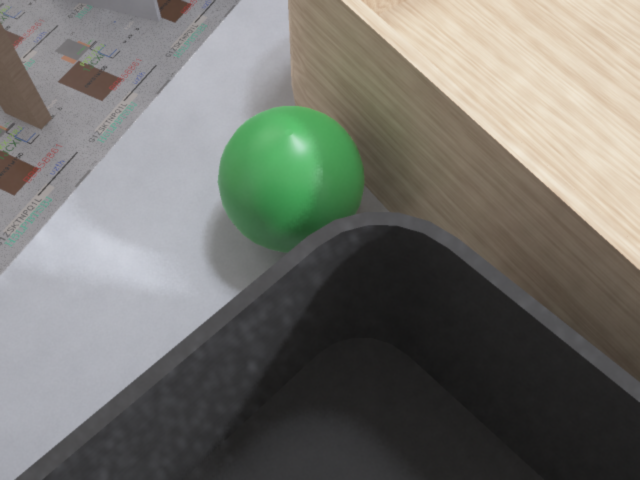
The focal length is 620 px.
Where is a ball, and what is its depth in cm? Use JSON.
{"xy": [289, 176], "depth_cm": 21.5}
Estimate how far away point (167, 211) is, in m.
0.270
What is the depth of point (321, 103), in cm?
27.1
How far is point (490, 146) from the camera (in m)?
0.187
